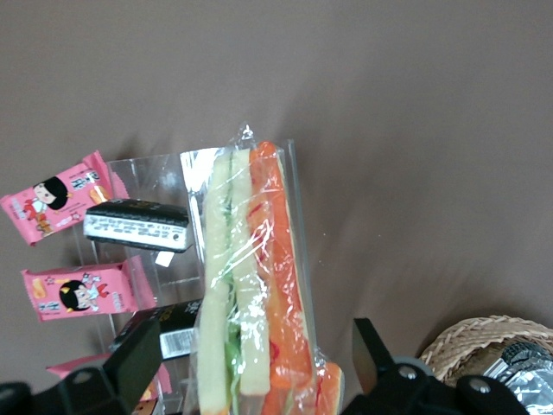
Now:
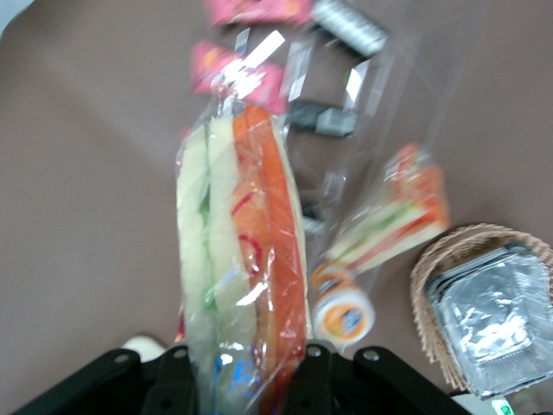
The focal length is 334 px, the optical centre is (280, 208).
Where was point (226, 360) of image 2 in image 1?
moved
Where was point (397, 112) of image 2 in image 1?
[298, 235]
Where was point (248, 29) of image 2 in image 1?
hidden
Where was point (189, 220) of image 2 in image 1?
moved
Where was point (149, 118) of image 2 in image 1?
[29, 347]
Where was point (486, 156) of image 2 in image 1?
[431, 239]
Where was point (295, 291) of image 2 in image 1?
moved
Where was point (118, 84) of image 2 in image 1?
out of view
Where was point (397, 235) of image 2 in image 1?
out of view
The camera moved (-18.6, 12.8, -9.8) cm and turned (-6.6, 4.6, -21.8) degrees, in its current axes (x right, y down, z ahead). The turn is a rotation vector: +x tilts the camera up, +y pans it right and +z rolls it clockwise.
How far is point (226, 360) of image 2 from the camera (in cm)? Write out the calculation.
Same point in image 1: it moved, so can't triangulate
Estimated depth ~ 10.4 cm
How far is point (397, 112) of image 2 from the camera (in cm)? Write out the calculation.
Same point in image 1: (298, 235)
Lens distortion: small
Without the rotation = (298, 235) rotated by (6.6, -4.6, 21.8) degrees = (268, 197)
Shift in x = 268 - 397 = -129 px
Pixels from centre = 268 - 280 = -12 px
Depth = (focal length * move right - pixels from centre * move ahead) / shift = (334 * (-18.6) - (-12) * (-9.8)) / (-129) = (-6212.4 - 117.6) / (-129) = -6330 / (-129) = 49.1 cm
